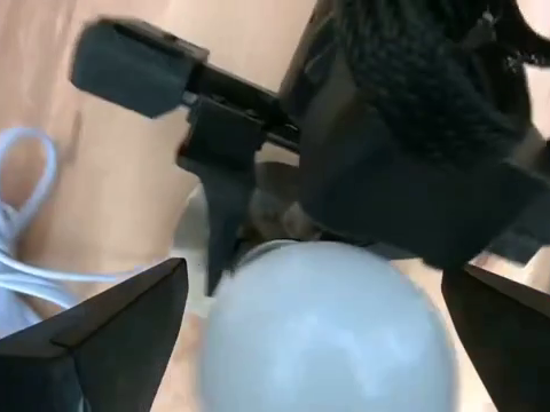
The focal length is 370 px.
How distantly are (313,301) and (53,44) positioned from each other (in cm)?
19.2

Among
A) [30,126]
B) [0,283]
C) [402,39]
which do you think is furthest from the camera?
[30,126]

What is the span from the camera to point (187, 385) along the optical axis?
0.713 ft

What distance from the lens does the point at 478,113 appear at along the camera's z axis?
0.062m

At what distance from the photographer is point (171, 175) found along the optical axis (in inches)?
7.99

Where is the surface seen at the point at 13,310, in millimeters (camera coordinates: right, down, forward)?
(-131, 52, 186)

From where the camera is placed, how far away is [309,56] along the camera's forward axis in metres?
0.110

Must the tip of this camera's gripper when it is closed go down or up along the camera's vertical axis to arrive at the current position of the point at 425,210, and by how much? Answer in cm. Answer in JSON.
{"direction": "up", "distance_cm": 1.8}

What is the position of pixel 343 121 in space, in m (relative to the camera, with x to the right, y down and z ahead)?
(0.013, -0.016, 0.070)

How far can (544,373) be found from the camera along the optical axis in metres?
0.069

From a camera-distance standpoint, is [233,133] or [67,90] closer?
[233,133]

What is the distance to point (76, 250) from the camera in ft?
0.654

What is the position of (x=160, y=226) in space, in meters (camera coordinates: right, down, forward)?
(-0.063, 0.011, 0.205)

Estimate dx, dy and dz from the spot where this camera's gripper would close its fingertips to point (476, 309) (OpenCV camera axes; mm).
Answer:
(36, 6, -20)

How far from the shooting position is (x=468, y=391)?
245 mm

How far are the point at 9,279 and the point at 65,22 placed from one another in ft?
0.424

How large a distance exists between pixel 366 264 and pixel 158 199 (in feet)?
0.476

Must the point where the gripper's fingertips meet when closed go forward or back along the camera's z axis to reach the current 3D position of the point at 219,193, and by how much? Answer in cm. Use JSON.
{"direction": "forward", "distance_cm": 2.7}

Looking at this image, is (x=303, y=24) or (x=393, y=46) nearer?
(x=393, y=46)

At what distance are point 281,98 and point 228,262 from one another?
0.235ft

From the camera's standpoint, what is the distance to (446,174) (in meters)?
0.070

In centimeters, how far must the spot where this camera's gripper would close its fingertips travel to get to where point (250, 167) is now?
4.4

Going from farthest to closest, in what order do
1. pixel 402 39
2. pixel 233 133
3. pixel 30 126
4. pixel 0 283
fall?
pixel 30 126 → pixel 0 283 → pixel 233 133 → pixel 402 39

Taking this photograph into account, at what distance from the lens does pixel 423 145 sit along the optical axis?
2.56 inches

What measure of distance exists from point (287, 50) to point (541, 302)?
0.176 metres

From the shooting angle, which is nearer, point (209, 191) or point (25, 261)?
point (209, 191)
